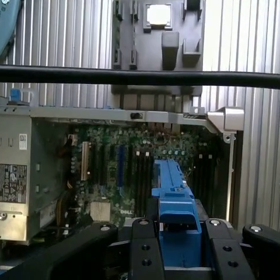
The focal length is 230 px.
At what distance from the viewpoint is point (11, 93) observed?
1.288 ft

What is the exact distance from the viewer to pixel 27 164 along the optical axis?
1.280ft

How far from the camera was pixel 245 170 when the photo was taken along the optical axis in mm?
512

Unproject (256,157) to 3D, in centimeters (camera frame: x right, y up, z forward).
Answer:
(27.0, -4.1, 50.9)

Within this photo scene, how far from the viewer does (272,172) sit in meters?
0.507

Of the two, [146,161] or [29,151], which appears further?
[146,161]

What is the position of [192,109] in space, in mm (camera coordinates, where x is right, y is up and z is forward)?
(120, 70, 520)

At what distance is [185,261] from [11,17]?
61.3 cm

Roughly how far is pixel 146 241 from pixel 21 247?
1.548 ft

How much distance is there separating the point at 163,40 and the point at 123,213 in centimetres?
37.4

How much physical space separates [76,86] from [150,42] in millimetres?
200

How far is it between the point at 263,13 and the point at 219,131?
346mm

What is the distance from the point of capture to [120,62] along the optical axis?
51.2 centimetres

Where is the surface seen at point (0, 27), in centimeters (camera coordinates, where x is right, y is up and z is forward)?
(-30.8, 25.1, 53.1)

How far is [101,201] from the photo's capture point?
52.9 centimetres

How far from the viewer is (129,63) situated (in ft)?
1.657

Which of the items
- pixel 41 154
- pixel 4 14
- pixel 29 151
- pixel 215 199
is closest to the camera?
pixel 29 151

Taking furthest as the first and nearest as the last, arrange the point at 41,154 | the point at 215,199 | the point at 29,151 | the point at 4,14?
the point at 4,14
the point at 215,199
the point at 41,154
the point at 29,151

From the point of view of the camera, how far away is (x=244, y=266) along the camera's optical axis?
7.2 cm

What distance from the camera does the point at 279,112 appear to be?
50.3cm

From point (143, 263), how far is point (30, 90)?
22.06 inches

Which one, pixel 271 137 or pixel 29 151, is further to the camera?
pixel 271 137
